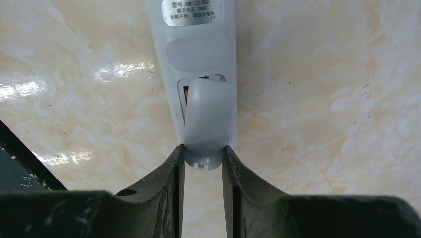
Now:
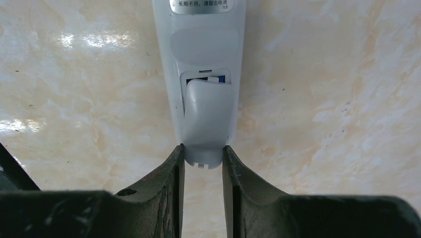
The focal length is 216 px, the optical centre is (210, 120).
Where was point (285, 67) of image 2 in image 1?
[286, 60]
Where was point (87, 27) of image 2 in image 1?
[97, 58]
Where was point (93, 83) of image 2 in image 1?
[110, 106]
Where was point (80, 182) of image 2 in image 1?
hidden
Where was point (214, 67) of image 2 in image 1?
[209, 74]
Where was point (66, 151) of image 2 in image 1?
[99, 170]
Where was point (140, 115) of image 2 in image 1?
[156, 128]
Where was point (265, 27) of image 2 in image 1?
[255, 25]
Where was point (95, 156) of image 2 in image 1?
[124, 172]
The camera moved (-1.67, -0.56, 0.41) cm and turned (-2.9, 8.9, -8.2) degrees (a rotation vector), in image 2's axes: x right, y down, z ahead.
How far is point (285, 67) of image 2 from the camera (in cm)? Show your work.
In image 1: (286, 60)
Lens distortion: small
Corrected for the turn = (286, 60) rotated by (2.9, -8.9, 8.2) degrees = (259, 60)
Disparity in x = 259 - 285 = -26 px
Pixels from centre = 259 - 210 = 49 px
Depth = (focal length * move right - pixels from centre * move ahead) / disparity = (216 * (-1.67) - 49 * 0.41) / (-26) = (-360.72 - 20.09) / (-26) = -380.81 / (-26) = 14.6 cm
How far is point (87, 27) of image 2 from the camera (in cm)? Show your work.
In image 1: (97, 58)
Lens distortion: small
Corrected for the turn = (97, 58) rotated by (2.9, -8.9, 8.2) degrees = (60, 19)
Disparity in x = 60 - 87 = -27 px
Pixels from centre = 60 - 210 = -150 px
Depth = (focal length * move right - pixels from centre * move ahead) / disparity = (216 * (-1.67) - (-150) * 0.41) / (-27) = (-360.72 - (-61.5)) / (-27) = -299.22 / (-27) = 11.1 cm
